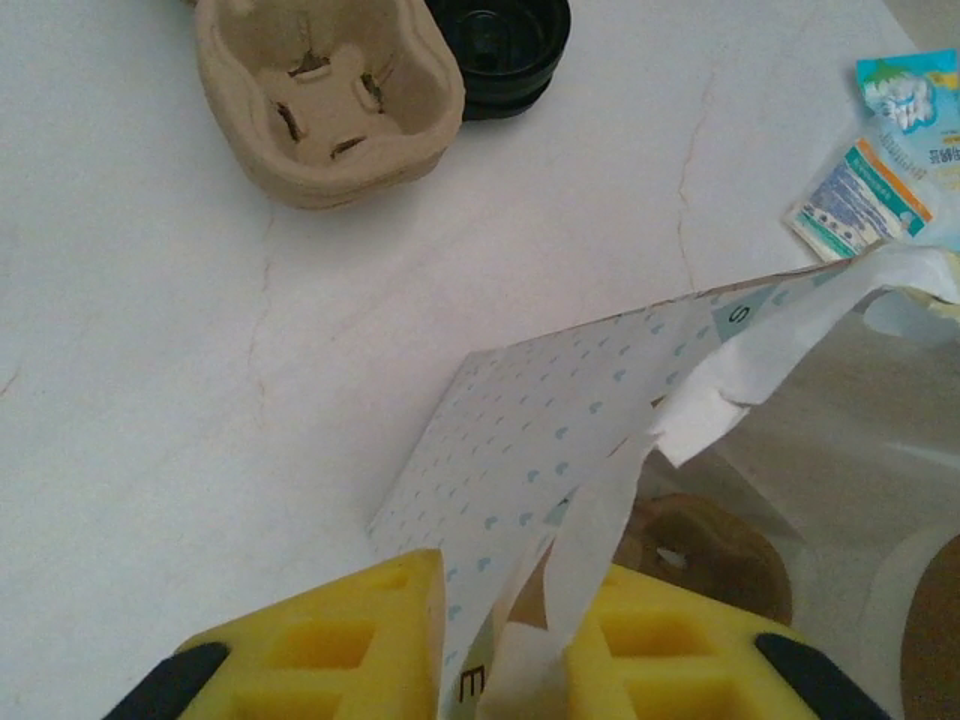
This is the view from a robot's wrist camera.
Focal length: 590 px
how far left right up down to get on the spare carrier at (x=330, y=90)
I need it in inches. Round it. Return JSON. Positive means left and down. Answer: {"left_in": 3, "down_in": -3}
